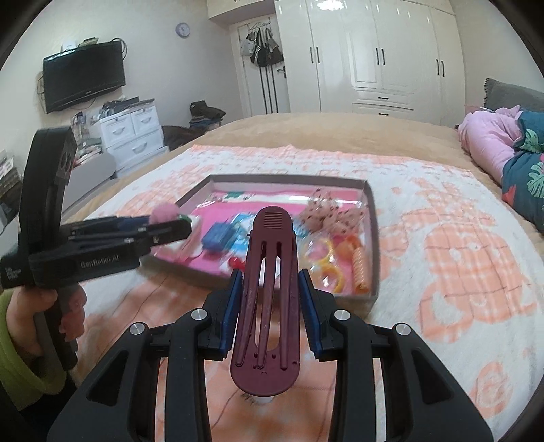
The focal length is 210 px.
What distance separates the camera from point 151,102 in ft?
4.241

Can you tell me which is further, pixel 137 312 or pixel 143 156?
pixel 143 156

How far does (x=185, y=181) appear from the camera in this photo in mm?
499

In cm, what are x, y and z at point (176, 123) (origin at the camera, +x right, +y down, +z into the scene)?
(-105.6, -113.8, 200.4)

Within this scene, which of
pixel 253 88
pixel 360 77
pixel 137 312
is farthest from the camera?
pixel 253 88

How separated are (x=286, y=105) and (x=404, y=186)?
118.70 inches

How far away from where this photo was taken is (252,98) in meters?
2.973

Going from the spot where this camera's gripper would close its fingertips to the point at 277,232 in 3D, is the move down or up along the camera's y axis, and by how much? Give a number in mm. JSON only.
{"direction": "up", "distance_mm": 31}

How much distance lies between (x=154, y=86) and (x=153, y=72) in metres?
0.172

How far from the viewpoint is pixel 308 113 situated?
1.401m

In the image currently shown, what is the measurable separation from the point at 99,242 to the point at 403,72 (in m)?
2.824

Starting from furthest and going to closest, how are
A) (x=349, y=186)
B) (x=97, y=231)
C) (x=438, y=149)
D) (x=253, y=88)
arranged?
1. (x=253, y=88)
2. (x=438, y=149)
3. (x=349, y=186)
4. (x=97, y=231)

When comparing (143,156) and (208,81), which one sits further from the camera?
(208,81)

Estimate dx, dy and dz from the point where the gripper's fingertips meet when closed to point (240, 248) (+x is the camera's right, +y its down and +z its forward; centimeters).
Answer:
(-4.0, -0.4, 14.0)

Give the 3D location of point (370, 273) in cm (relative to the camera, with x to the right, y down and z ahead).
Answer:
(10.0, 5.0, 18.7)

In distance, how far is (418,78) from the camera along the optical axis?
1506 millimetres

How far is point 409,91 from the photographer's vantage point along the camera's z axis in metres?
1.670

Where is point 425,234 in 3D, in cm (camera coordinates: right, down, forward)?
(22.2, 1.5, 23.8)

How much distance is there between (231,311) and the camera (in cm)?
8.4

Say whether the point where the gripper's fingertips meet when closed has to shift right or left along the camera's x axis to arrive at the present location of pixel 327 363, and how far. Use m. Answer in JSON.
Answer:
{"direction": "right", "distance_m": 0.046}

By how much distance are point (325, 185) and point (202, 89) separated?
2.691 m

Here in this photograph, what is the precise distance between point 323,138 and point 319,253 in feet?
2.010

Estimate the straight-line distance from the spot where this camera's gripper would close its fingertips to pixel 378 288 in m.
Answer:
0.095

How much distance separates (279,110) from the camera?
9.569 ft

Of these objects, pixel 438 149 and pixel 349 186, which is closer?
pixel 349 186

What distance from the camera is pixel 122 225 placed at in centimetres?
17.1

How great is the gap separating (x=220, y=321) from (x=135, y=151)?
168.1 cm
